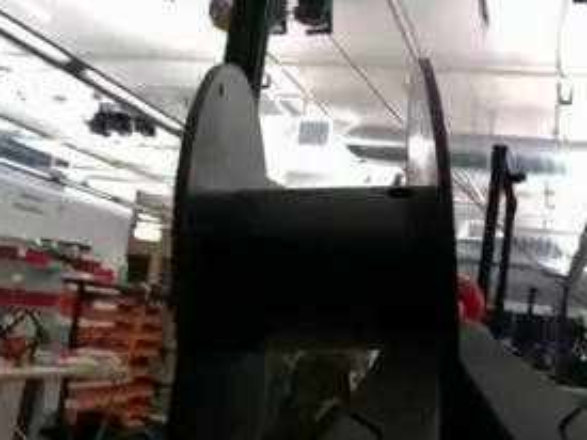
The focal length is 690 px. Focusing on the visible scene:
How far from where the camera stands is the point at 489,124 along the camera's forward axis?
509.0cm

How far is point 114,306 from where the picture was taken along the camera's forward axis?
16.139ft

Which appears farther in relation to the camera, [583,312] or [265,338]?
[583,312]

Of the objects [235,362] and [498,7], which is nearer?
[235,362]

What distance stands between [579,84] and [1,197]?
429.1cm

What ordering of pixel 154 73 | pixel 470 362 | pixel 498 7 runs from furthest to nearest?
pixel 154 73 → pixel 498 7 → pixel 470 362

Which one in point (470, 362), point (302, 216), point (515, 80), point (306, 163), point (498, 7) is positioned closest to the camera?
point (470, 362)

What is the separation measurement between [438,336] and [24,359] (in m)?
3.916

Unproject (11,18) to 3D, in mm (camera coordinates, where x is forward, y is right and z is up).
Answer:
(4287, -1643, 1185)

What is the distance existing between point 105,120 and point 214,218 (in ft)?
18.742

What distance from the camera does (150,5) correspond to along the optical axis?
13.040 ft

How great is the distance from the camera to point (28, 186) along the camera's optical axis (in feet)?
18.341

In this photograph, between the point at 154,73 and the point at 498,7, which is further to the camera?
the point at 154,73

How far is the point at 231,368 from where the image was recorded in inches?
4.54

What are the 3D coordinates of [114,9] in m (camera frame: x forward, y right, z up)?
(4.094, -1.007, 1.195)

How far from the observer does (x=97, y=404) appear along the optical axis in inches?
163.41

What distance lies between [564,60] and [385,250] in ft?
14.364

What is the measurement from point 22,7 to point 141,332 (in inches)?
86.54

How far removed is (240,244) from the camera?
0.113m

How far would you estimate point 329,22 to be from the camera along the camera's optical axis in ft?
12.856

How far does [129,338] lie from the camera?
485.4 cm

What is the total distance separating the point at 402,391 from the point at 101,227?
569.2cm

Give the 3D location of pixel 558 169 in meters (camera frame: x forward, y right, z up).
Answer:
(5.019, 1.986, 0.377)
